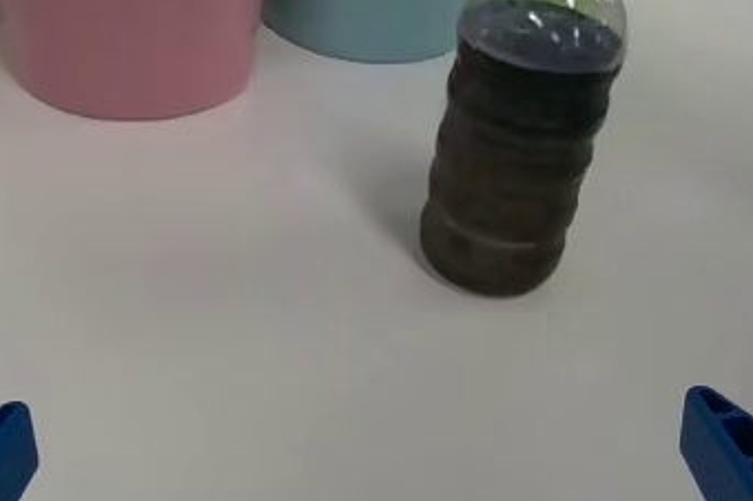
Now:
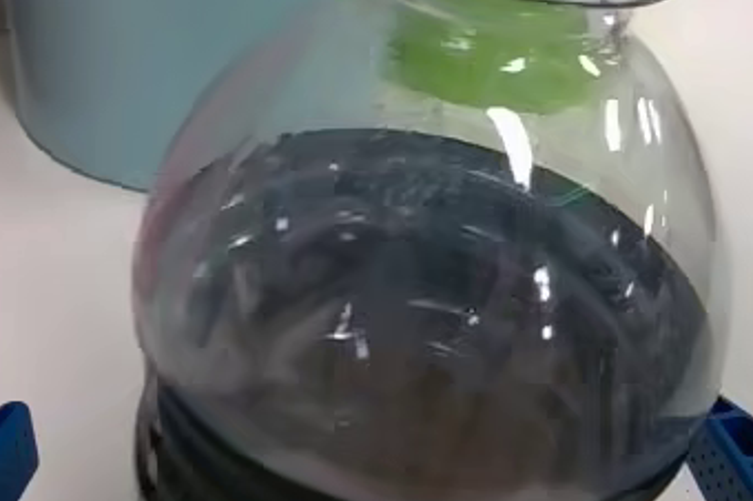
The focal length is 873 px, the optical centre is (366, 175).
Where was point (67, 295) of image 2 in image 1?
[327, 110]
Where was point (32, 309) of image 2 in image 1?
[312, 115]
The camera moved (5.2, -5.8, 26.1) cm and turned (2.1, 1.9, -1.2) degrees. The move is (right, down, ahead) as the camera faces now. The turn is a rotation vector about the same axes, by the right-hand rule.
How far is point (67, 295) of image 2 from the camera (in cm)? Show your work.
In image 1: (327, 110)
Lens distortion: small
Without the rotation = (327, 110) rotated by (-2.1, -1.9, 1.2) degrees = (299, 141)
Parallax in x = 299 - 67 = 232 px
Pixels from centre = 299 - 366 = -67 px
Depth = (focal length * move right - pixels from centre * move ahead) / parallax = (873 * 5.2 - (-67) * 26.1) / 232 = (4539.6 - (-1748.7)) / 232 = 6288.3 / 232 = 27.1 cm
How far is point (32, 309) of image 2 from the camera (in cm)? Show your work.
In image 1: (312, 115)
Lens distortion: small
Without the rotation = (312, 115) rotated by (-2.1, -1.9, 1.2) degrees = (284, 146)
Parallax in x = 284 - 32 = 252 px
Pixels from centre = 284 - 366 = -82 px
Depth = (focal length * move right - pixels from centre * move ahead) / parallax = (873 * 5.2 - (-82) * 26.1) / 252 = (4539.6 - (-2140.2)) / 252 = 6679.8 / 252 = 26.5 cm
